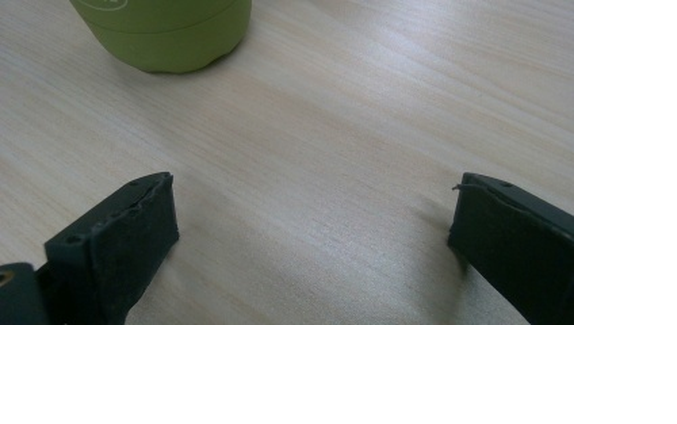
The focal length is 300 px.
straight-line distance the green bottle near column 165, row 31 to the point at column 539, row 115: 6 in.
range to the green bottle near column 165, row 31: 4 in.
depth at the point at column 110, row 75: 5 in.
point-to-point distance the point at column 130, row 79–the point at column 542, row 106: 7 in.
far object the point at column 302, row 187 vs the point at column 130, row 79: The point at column 130, row 79.
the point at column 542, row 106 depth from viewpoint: 5 in.
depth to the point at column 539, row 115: 5 in.
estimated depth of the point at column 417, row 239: 4 in.
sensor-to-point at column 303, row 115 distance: 5 in.
